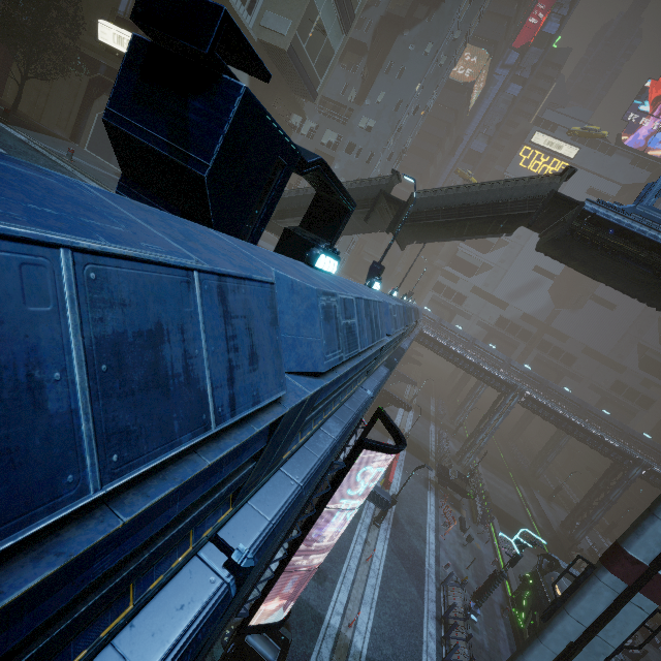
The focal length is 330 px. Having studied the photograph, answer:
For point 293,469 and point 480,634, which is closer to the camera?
point 293,469

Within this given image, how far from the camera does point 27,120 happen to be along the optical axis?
840 inches

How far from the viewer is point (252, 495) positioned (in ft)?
11.2

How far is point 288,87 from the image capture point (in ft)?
87.8

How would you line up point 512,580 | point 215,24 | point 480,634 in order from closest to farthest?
point 215,24
point 480,634
point 512,580

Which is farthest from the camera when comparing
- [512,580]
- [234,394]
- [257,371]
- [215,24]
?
[512,580]

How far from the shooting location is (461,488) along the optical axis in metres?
30.7

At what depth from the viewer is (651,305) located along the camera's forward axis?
55.2 ft

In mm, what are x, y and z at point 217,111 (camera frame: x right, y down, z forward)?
(-1230, -2388, 3596)

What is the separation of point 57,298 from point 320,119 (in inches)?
1767

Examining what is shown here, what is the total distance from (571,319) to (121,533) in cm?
8618

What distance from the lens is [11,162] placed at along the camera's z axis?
1703 mm

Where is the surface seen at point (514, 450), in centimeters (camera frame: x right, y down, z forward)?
(3288, 2146, 5894)

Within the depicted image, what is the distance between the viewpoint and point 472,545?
26.6 m

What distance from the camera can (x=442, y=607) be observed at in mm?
19344

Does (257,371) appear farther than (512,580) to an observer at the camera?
No

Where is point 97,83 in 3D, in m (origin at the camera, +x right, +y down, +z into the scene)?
(-15.84, -16.83, 22.48)

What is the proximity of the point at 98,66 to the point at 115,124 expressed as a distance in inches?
1077

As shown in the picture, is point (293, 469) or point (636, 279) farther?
point (636, 279)

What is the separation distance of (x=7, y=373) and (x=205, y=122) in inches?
143

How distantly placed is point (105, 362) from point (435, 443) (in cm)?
4647

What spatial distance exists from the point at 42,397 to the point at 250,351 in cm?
124

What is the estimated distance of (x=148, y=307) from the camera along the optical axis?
1465mm
